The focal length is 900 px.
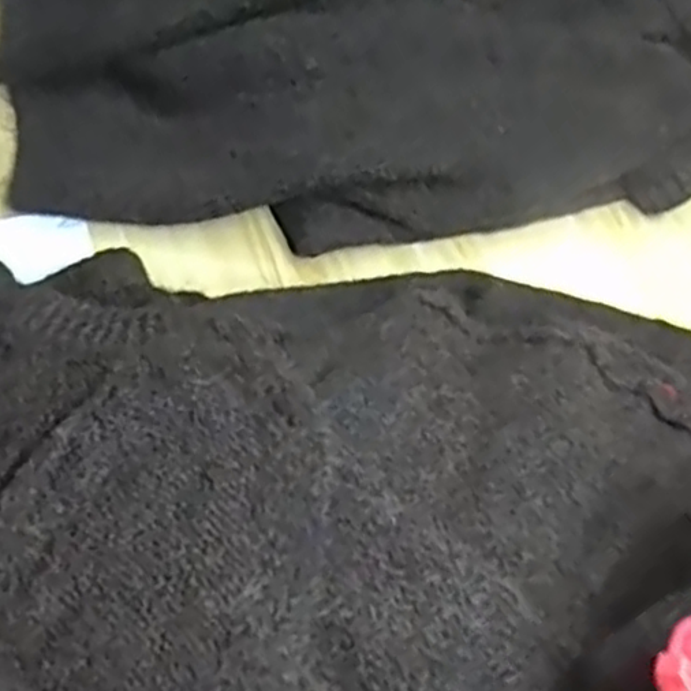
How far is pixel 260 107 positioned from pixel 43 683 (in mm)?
433

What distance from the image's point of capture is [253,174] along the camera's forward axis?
67.0cm

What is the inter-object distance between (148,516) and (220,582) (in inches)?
2.01

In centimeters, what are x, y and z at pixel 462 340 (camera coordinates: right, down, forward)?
(7.5, -0.3, 57.2)

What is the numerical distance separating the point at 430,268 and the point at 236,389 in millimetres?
277

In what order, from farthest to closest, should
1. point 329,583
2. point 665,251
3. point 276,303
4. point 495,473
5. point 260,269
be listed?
point 665,251 > point 260,269 > point 276,303 > point 495,473 > point 329,583

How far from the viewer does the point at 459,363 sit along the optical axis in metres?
0.551

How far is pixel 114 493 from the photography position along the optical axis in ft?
1.457

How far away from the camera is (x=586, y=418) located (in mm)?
526

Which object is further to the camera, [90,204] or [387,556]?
[90,204]

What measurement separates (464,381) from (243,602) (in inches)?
7.85

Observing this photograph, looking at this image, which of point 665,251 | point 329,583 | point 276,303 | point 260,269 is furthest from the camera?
point 665,251

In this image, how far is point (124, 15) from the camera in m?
0.719

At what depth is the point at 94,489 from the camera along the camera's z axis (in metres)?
0.445

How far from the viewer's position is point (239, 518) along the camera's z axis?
0.433 metres

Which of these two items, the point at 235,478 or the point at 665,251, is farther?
the point at 665,251

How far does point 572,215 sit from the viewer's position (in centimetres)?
73.3

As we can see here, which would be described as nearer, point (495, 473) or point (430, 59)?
point (495, 473)

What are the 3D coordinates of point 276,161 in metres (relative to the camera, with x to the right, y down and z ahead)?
(-0.051, -0.137, 0.666)

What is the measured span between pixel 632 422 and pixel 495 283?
16.6 cm

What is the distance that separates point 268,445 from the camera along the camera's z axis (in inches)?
17.71

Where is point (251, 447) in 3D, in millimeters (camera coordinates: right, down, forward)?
(-47, 51, 450)
